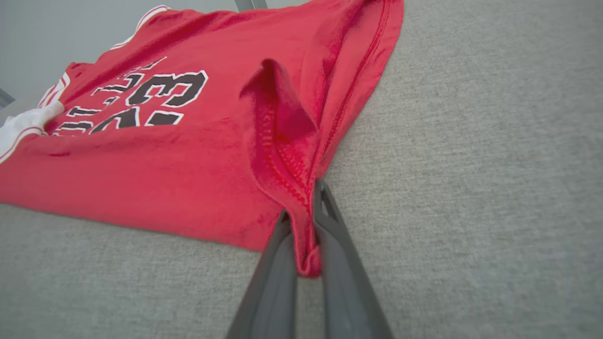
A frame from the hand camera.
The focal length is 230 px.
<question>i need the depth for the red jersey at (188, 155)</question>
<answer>about 5.4 in</answer>
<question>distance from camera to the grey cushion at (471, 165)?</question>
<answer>about 3.9 in</answer>
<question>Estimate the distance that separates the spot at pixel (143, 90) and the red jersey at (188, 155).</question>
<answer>about 4.4 in</answer>
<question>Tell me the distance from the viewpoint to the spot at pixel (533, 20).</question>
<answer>about 5.8 in</answer>
